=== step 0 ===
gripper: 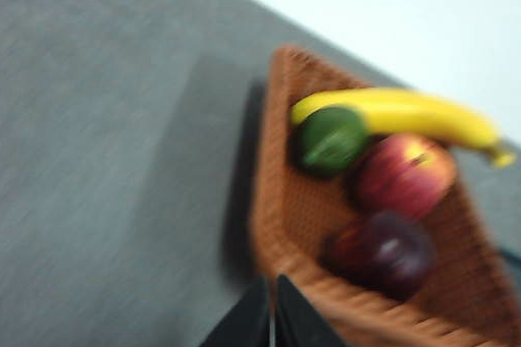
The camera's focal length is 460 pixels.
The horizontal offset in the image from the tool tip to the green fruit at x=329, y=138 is 0.044 m to the right.
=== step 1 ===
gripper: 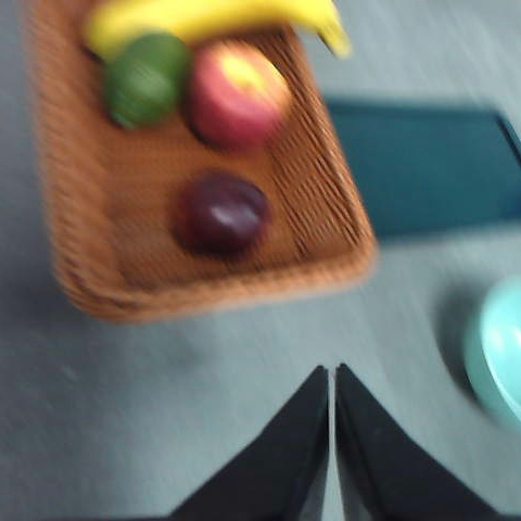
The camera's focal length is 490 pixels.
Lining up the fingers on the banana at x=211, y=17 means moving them 0.095 m to the left and 0.113 m up.
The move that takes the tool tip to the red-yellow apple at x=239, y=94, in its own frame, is 0.066 m to the left, 0.059 m up and 0.256 m forward.
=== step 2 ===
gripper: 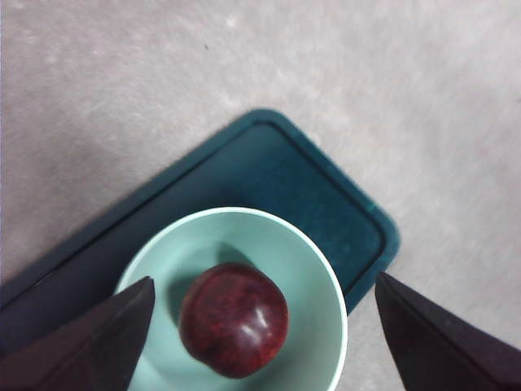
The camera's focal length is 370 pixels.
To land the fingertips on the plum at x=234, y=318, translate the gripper 0.018 m to the left, 0.058 m down and 0.055 m forward.
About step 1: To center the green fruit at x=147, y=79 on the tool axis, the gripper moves 0.128 m to the left and 0.069 m up.
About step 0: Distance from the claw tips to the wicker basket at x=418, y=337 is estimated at 0.149 m.
